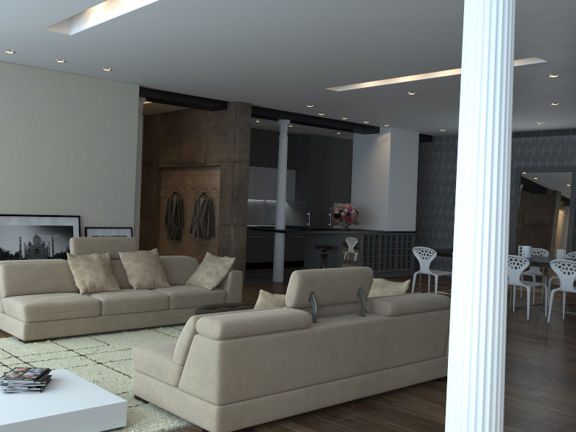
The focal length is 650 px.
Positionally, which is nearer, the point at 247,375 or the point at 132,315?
the point at 247,375

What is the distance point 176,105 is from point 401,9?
5.71 metres

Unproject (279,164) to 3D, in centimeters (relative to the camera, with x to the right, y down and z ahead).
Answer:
(-15, -92, 1156)

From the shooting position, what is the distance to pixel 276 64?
24.5 feet

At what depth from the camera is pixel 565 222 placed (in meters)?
12.1

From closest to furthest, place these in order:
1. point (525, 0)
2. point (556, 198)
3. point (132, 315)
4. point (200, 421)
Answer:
point (200, 421) < point (525, 0) < point (132, 315) < point (556, 198)

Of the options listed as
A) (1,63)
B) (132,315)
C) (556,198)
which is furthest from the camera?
(556,198)

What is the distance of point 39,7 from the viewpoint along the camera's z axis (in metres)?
5.49

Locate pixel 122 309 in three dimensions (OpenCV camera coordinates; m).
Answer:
(-1.68, 0.95, 6.57)

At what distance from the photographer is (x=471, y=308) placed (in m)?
2.06

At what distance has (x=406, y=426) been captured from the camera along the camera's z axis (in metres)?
4.20

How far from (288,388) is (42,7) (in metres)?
3.82

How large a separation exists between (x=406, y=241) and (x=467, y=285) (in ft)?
38.1

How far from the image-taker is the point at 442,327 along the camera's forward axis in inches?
207

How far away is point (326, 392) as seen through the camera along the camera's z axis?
4.35 metres

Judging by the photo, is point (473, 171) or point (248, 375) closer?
point (473, 171)

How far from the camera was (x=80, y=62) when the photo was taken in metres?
7.70

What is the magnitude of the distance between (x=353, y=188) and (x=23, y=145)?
23.9ft

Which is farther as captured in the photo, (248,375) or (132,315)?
(132,315)

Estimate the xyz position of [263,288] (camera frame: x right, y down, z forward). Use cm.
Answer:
(-40, 119, 1061)

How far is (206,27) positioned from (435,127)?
25.2 ft

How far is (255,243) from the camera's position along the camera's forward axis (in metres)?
13.6

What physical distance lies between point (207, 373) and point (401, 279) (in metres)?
9.48
